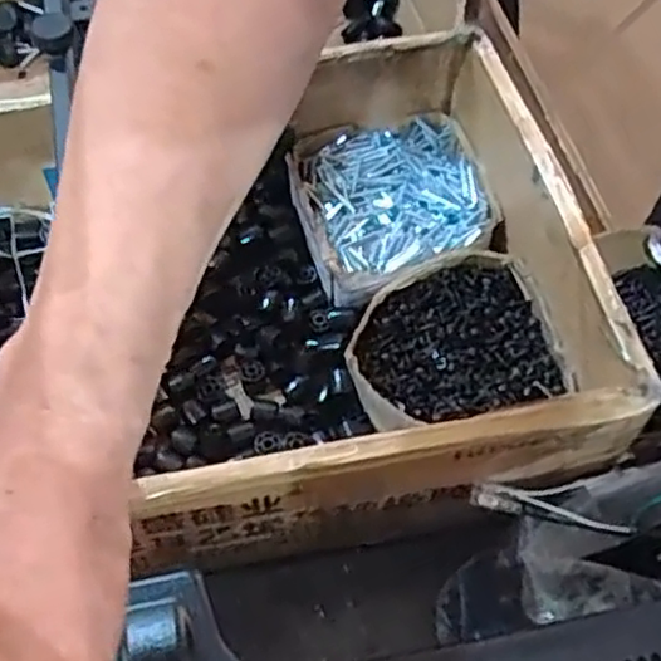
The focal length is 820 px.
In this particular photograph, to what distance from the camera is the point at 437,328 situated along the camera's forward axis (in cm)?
65.0

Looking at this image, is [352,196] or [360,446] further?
[352,196]

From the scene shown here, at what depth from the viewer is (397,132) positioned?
2.392 ft

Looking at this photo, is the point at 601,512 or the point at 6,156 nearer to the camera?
the point at 601,512

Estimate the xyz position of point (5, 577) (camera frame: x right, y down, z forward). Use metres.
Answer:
(-0.085, 0.065, 0.214)

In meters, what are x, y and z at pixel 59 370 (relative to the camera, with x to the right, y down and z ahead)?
(-0.081, 0.012, 0.240)

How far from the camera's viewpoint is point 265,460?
473mm

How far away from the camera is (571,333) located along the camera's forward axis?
59.3cm

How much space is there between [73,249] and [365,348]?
39.5 cm

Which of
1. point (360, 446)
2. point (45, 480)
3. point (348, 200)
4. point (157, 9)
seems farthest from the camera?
point (348, 200)

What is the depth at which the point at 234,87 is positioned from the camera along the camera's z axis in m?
0.272

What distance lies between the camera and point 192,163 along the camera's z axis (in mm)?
266

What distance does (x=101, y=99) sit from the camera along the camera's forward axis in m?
0.265

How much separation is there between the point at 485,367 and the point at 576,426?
140 millimetres

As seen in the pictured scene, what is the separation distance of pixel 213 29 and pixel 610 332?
353 millimetres

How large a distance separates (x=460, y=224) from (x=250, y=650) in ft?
1.200

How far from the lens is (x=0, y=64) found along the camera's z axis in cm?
89.8

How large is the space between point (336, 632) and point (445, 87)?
447mm

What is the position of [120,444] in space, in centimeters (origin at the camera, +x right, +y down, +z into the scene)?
(-6.3, 3.4, 24.5)

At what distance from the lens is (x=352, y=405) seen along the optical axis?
25.51 inches

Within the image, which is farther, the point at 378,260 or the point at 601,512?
the point at 378,260

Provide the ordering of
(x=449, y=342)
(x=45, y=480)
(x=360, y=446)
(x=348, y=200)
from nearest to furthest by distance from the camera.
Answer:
(x=45, y=480), (x=360, y=446), (x=449, y=342), (x=348, y=200)

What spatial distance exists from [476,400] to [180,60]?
0.411 meters
